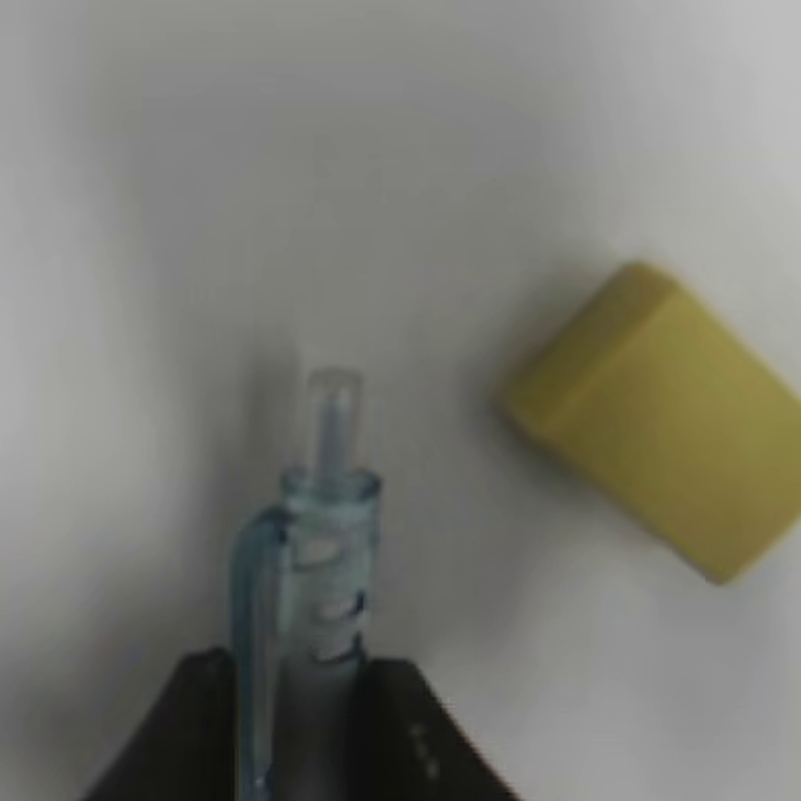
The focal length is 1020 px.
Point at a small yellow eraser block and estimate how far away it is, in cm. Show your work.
Pixel: (644, 395)
Opposite edges: (569, 324), (781, 532)
Size in the image = sqrt((781 - 569)**2 + (532 - 324)**2) = 297 px
Real size ~ 3.4 cm
Distance from the camera = focal length * real size / size in the image = 1020 * 3.4 / 297 = 11.7 cm
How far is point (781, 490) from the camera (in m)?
0.114
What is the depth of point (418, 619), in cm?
12.8
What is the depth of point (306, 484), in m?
0.103
